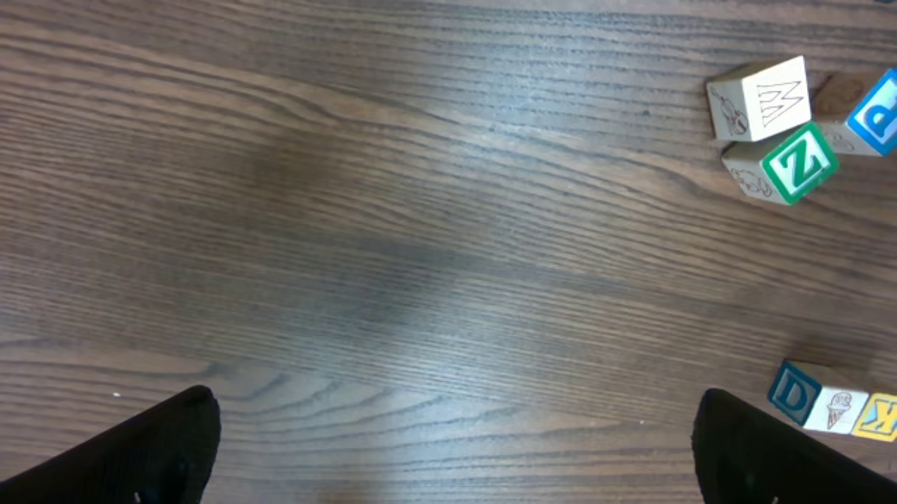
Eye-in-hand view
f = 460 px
<question>My fingers vs the yellowish block at (876, 422): how far apart, left to right (millimeters)?</question>
<answer>right by 250 mm</answer>
<question>My fingers vs the whitish marked block at (820, 398): how far apart, left to right (millimeters)?</question>
<answer>right by 212 mm</answer>
<question>Along the gripper's pointing direction, would the yellowish block at (876, 422) lie beyond a 220 mm advance? Yes or no?</question>
<answer>no</answer>
